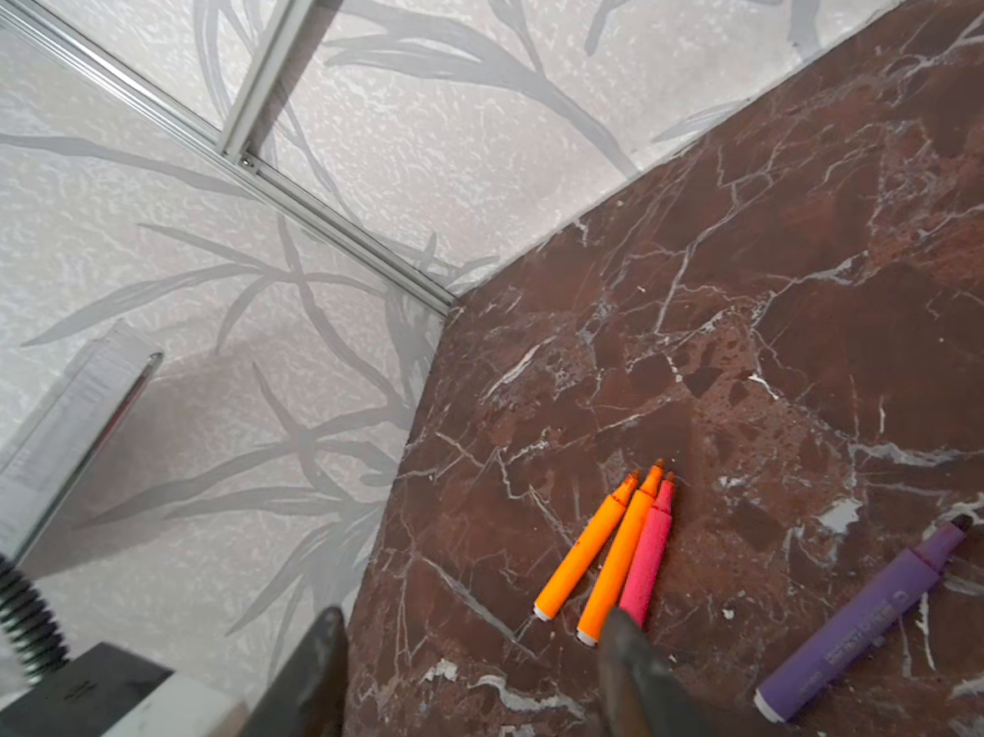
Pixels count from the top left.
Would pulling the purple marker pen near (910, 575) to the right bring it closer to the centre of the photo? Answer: No.
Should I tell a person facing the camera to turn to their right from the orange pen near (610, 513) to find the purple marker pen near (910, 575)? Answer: No.
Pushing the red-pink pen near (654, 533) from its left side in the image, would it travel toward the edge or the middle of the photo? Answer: The edge.
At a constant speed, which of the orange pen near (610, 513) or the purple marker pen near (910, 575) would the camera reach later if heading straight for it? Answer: The orange pen.
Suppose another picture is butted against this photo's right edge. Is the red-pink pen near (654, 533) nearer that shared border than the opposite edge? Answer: Yes.
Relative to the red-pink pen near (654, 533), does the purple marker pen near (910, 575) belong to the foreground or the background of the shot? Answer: The foreground.
